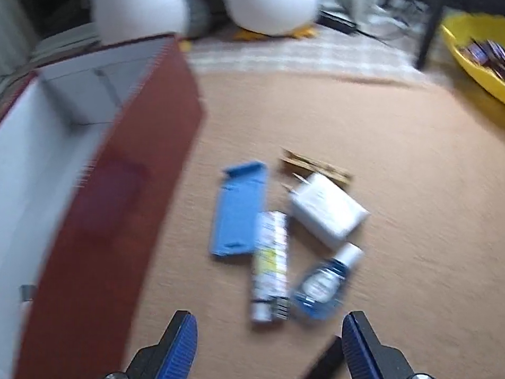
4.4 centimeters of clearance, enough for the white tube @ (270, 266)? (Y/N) Y
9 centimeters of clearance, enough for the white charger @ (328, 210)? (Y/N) Y
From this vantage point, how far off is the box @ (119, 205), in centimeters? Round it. 20 centimeters
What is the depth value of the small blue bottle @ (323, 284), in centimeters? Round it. 21 centimeters
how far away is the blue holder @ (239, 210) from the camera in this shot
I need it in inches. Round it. 10 inches
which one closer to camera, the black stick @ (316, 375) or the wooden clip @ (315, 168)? The black stick
